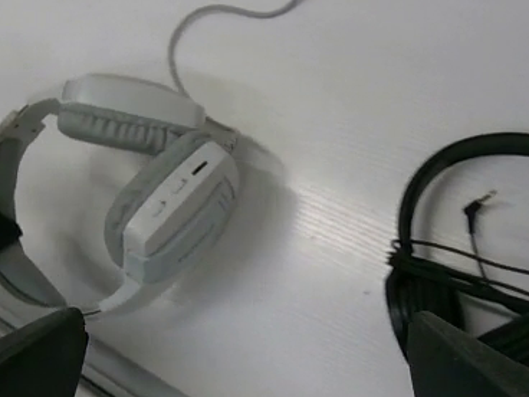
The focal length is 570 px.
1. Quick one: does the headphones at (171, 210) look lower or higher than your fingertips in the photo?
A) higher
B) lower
A
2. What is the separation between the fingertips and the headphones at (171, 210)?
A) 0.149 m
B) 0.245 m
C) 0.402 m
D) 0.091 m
B
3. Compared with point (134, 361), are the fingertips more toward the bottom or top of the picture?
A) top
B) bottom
A
